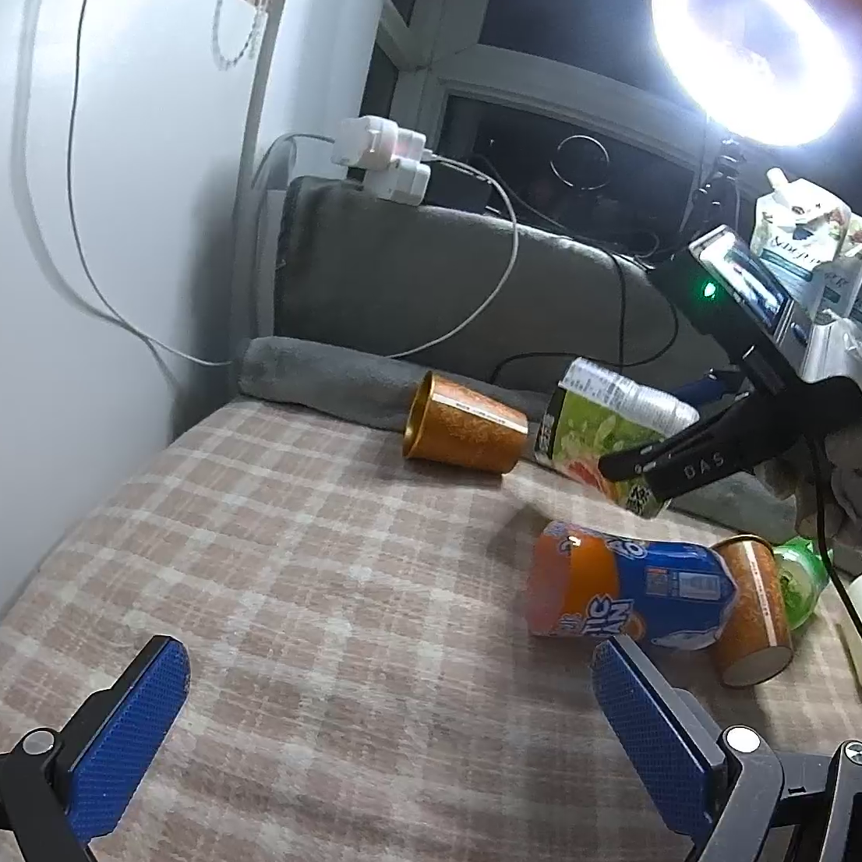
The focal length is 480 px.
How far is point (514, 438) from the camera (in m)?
0.351
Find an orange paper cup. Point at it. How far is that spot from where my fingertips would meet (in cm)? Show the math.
Where the fingertips would meet: pixel (391, 625), depth: about 13.1 cm
Orange paper cup: pixel (464, 434), depth: about 34.2 cm
Ahead = object depth - fingertip depth = 34.2 - 13.1 = 21.1 cm
Right of the fingertips: about 5.2 cm
Down from the fingertips: about -8.2 cm
Total distance = sqrt(ahead^2 + right^2 + down^2) = sqrt(21.1^2 + 5.2^2 + (-8.2)^2) = 23.2 cm
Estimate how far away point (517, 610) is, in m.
0.267
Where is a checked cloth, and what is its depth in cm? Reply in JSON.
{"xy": [286, 604], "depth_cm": 24.1}
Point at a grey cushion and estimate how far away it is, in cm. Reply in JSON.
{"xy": [389, 273], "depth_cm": 39.4}
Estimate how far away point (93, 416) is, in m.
0.299
